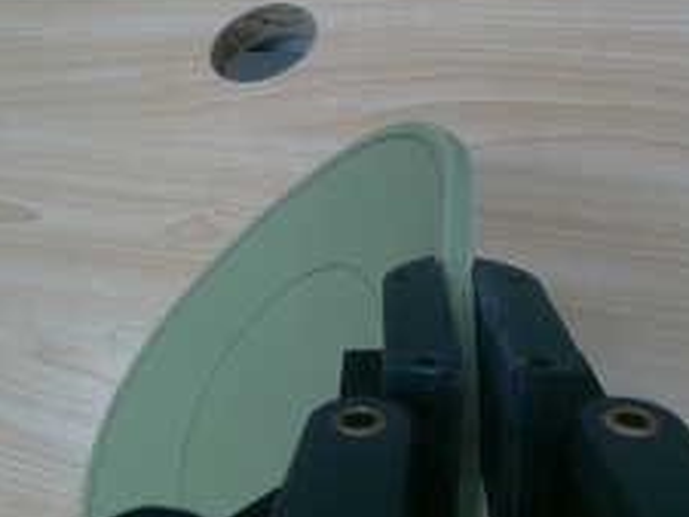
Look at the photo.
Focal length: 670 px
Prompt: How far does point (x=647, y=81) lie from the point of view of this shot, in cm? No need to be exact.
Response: around 23 centimetres

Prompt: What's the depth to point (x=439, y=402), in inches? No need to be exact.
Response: around 3 inches

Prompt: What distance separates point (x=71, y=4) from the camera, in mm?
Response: around 356 millimetres

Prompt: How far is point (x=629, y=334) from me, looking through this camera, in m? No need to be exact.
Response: around 0.19 metres

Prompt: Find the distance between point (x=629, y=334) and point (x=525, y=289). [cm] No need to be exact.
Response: around 10 centimetres

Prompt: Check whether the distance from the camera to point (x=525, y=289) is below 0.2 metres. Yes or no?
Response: yes

